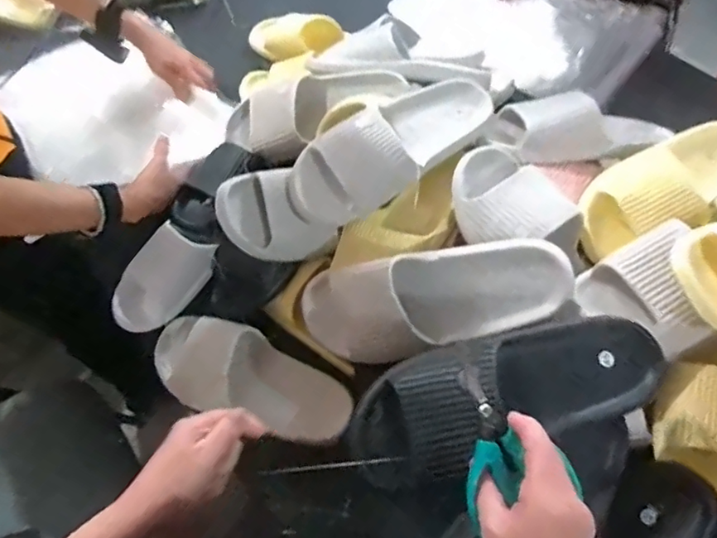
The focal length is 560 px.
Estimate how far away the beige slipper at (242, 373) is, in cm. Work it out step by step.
Edge pixels: (156, 345), (352, 411)
Physical span parallel to the image plane ≈ 24.7 cm
Apparent span = sqrt((352 - 156)^2 + (411 - 345)^2) = 207 px
Distance from the camera = focal length * physical span / apparent span = 560 * 24.7 / 207 = 66.8 cm
